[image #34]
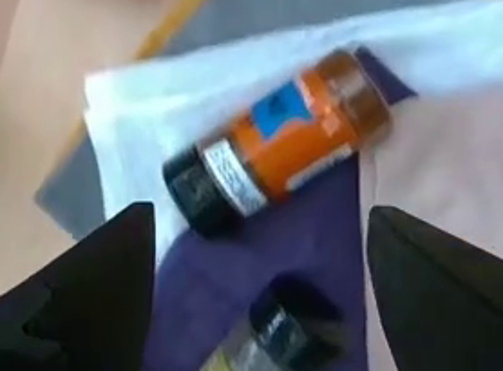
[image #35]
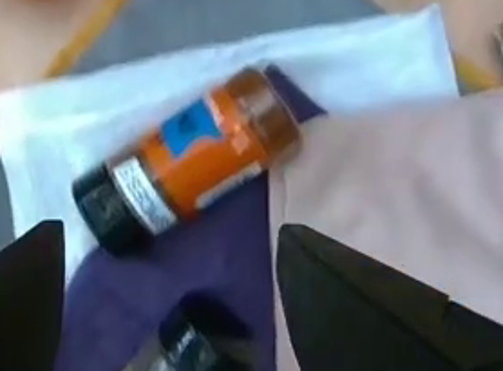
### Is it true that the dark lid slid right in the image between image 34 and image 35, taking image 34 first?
no

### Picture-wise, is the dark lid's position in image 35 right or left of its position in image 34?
left

